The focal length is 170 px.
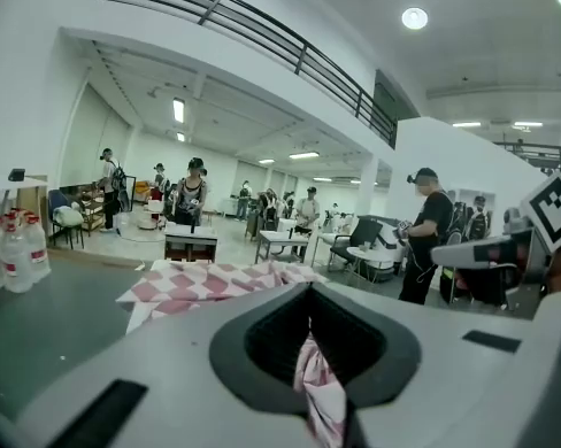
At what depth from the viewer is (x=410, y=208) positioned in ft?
10.207

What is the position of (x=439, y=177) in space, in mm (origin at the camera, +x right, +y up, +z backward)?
(3232, 870, -2574)

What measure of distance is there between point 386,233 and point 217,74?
10.790 ft

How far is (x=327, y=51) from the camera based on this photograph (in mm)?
2199

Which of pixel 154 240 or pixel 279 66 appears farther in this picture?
pixel 154 240

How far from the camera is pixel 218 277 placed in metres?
0.659

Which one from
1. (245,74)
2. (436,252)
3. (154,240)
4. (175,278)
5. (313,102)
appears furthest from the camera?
(154,240)

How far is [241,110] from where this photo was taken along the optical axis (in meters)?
3.046

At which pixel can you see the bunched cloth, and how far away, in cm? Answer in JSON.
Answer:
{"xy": [218, 279], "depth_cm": 64.3}

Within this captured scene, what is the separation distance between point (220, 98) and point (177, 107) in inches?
31.07

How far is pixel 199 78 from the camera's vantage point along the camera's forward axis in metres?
1.916

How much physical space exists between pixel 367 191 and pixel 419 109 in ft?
14.342

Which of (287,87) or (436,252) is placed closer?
(436,252)

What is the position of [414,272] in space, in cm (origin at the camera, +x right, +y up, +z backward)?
(108.7, -44.7, -118.4)

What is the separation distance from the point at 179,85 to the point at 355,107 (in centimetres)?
341.4

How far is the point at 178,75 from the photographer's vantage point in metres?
2.008

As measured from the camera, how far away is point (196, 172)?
209.1 cm

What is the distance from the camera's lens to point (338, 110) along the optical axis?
93.05 inches
